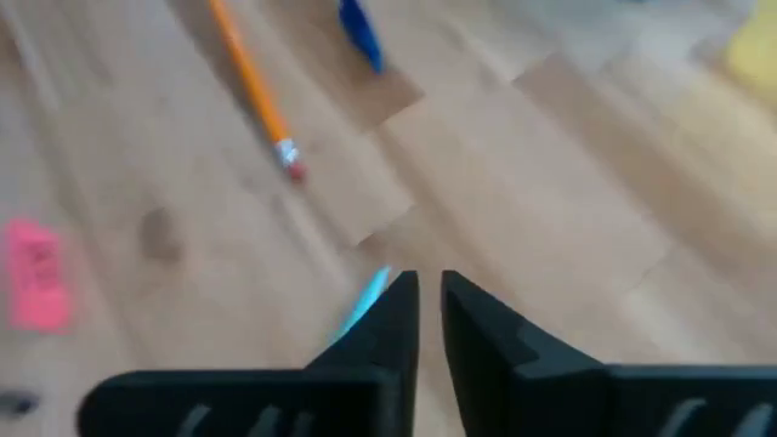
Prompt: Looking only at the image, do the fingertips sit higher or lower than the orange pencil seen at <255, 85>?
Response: lower

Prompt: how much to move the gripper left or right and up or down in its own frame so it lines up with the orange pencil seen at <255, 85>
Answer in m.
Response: left: 0.088 metres and up: 0.049 metres

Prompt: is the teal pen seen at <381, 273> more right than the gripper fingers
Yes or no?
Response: no

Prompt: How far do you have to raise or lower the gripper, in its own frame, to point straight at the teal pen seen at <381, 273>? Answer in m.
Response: down: 0.028 metres

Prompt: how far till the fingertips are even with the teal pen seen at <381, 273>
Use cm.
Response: 5.9 centimetres

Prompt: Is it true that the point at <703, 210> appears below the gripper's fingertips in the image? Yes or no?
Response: no

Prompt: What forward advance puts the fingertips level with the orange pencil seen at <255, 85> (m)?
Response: 0.132 metres

